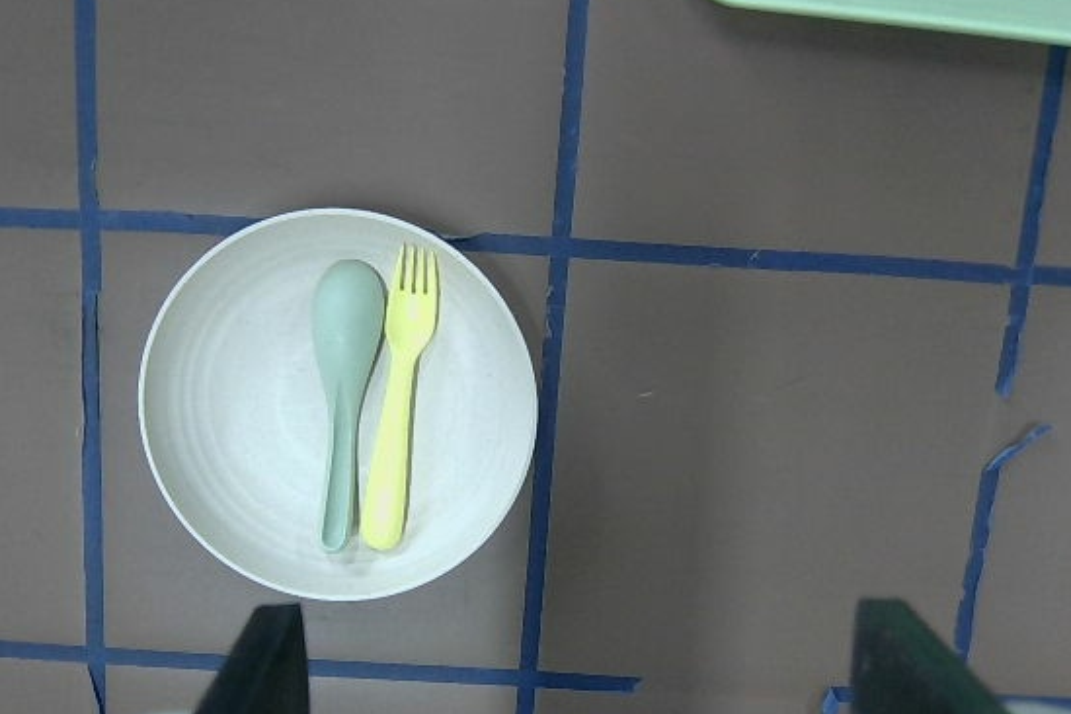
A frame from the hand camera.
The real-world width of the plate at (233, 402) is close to 20 centimeters.
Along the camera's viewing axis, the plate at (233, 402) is 48 centimeters out.
